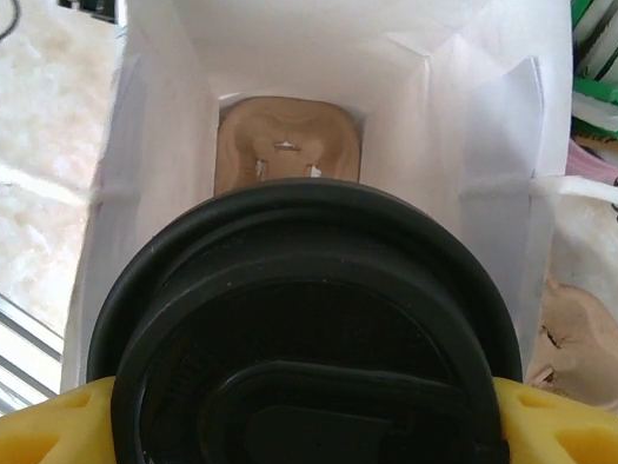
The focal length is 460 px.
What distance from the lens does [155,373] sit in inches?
3.06

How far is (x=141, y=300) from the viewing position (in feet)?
0.297

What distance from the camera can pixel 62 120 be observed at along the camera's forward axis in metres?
0.373

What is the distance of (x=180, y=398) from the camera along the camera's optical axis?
0.080 metres

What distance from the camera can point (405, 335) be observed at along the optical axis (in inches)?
3.08

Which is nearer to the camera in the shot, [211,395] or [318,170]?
[211,395]

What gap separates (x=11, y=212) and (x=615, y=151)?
419 millimetres

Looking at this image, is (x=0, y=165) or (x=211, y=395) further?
(x=0, y=165)

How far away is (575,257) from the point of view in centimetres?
40.2

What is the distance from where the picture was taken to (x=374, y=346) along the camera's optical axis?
7.9cm

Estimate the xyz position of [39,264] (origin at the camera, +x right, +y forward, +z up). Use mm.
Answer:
(-222, 375, -27)

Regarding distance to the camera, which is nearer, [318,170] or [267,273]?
[267,273]

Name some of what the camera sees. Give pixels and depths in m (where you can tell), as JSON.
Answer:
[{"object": "white paper bag", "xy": [163, 119]}, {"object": "brown cup carrier", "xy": [290, 148]}, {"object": "round black lid", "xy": [303, 355], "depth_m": 0.080}]

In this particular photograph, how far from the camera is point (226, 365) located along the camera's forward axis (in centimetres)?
7.9

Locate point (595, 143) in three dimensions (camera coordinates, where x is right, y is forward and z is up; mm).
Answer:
(140, 227, 44)

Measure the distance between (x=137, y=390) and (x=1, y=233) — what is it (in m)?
0.370

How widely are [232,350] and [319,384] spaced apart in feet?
0.052

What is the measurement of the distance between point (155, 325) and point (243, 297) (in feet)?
0.048
